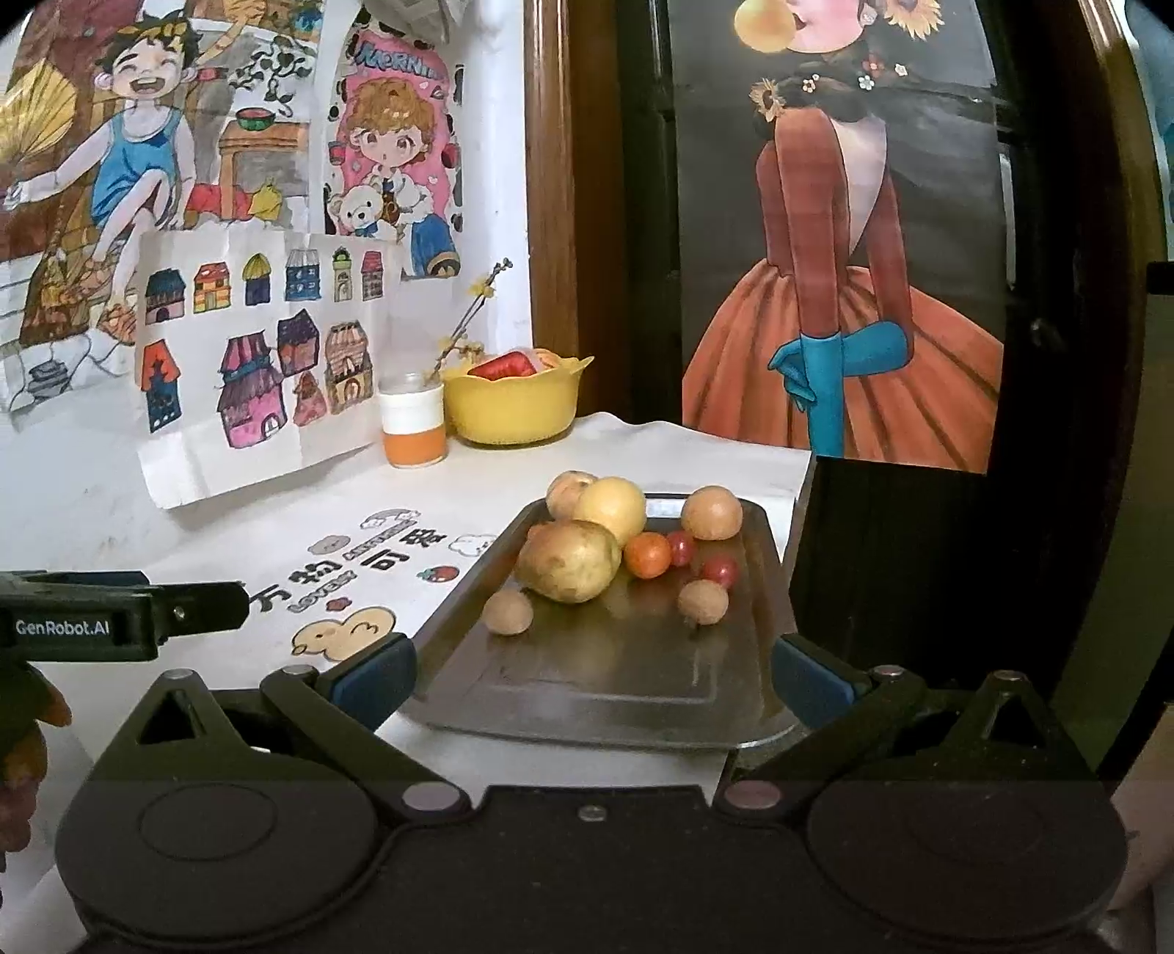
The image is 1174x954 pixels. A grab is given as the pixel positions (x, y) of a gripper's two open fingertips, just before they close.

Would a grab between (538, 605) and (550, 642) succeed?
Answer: No

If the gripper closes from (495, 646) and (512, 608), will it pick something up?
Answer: Yes

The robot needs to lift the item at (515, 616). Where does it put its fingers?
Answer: [[484, 638], [535, 614]]

